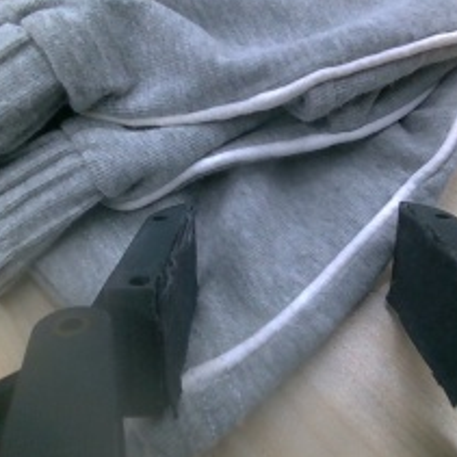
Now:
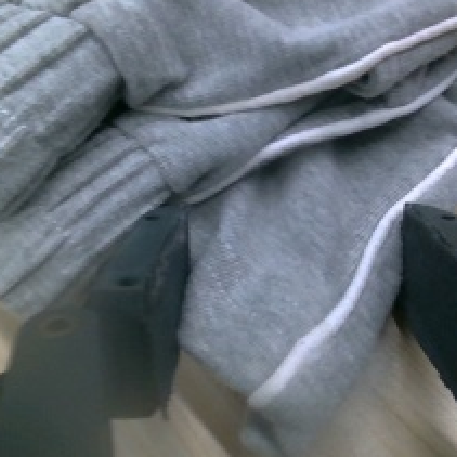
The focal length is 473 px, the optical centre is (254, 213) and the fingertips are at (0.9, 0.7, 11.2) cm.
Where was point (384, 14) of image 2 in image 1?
[322, 39]
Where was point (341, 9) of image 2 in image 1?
[295, 31]
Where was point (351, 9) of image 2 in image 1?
[306, 32]
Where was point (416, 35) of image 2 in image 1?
[355, 63]
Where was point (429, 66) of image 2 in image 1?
[380, 93]
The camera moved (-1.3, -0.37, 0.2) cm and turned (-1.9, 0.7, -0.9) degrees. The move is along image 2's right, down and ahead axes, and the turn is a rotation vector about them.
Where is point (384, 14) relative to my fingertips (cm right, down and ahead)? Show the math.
In image 1: (322, 39)
Lens distortion: small
Corrected for the turn = (322, 39) rotated by (1.9, -0.7, 0.9) degrees = (320, 22)
Parallax in x = 320 - 384 = -64 px
Pixels from centre = 320 - 254 = 66 px
Depth = (focal length * move right - pixels from centre * move ahead) / parallax = (473 * (-1.3) - 66 * 0.2) / (-64) = (-614.9 - 13.2) / (-64) = -628.1 / (-64) = 9.8 cm
Right of the camera = (x - centre x) * depth / focal length = (384 - 254) * 9.8 / 473 = 2.7 cm
Down from the camera = (y - centre y) * depth / focal length = (14 - 213) * 9.8 / 473 = -4.1 cm
Offset = (right, down, depth) - fingertips = (2.7, -4.1, 9.8) - (0.9, 0.7, 11.2) = (1.8, -4.8, -1.4) cm
Between the fingers? no
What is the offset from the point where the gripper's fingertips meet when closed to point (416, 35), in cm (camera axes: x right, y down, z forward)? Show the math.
In image 1: (355, 63)
Lens distortion: small
Corrected for the turn = (355, 63) rotated by (1.9, -0.7, 0.9) degrees = (353, 48)
Parallax in x = 353 - 416 = -63 px
Pixels from centre = 353 - 254 = 99 px
Depth = (focal length * move right - pixels from centre * move ahead) / parallax = (473 * (-1.3) - 99 * 0.2) / (-63) = (-614.9 - 19.8) / (-63) = -634.7 / (-63) = 10.1 cm
Right of the camera = (x - centre x) * depth / focal length = (416 - 254) * 10.1 / 473 = 3.5 cm
Down from the camera = (y - centre y) * depth / focal length = (35 - 213) * 10.1 / 473 = -3.8 cm
Offset = (right, down, depth) - fingertips = (3.5, -3.8, 10.1) - (0.9, 0.7, 11.2) = (2.6, -4.5, -1.1) cm
Between the fingers? no
